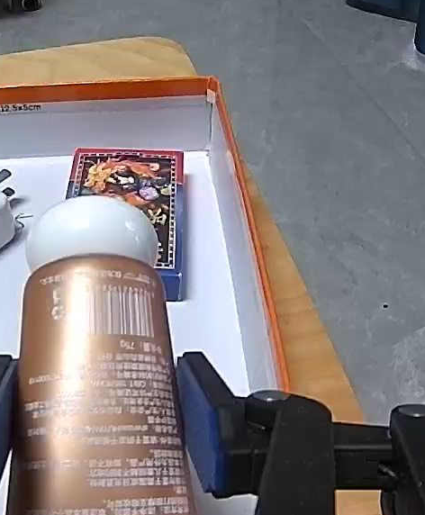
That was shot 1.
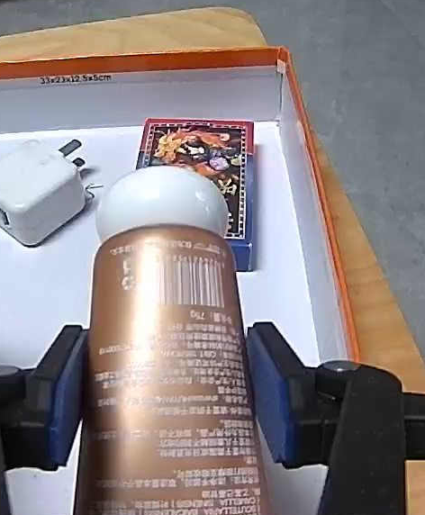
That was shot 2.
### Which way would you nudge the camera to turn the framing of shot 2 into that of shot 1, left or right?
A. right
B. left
A

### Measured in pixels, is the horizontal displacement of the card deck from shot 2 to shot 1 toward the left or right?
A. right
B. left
B

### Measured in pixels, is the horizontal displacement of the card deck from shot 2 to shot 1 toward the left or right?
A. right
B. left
B

